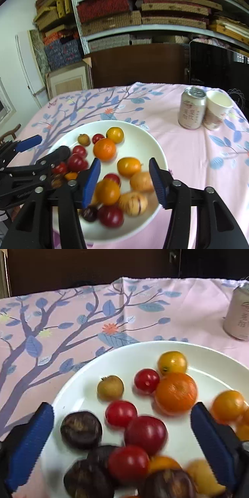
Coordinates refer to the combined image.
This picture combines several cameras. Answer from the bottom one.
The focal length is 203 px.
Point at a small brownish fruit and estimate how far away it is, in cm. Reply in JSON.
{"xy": [110, 388], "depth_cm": 21.2}
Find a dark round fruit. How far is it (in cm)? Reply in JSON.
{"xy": [81, 429], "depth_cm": 17.2}
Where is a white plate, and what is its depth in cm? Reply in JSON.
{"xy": [230, 366], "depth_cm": 23.5}
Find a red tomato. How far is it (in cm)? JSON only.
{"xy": [145, 431], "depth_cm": 15.8}
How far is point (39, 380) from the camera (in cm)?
24.7
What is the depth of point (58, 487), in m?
0.132
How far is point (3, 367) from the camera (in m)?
0.262
